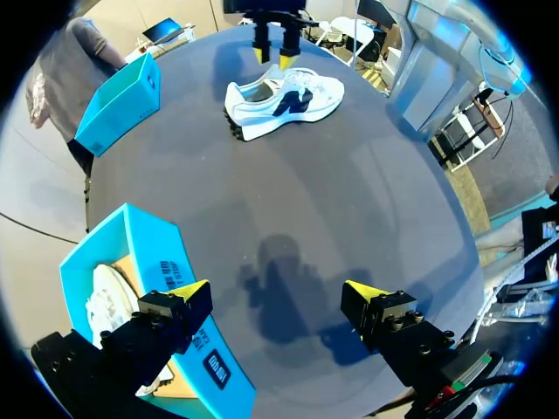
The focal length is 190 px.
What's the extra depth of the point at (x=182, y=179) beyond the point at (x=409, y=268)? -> ~0.064 metres
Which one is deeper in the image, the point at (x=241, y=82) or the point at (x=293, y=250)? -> The point at (x=241, y=82)
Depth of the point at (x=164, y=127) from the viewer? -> ~0.399 metres
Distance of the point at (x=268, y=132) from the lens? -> ~0.363 metres
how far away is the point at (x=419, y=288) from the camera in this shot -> ~0.271 metres
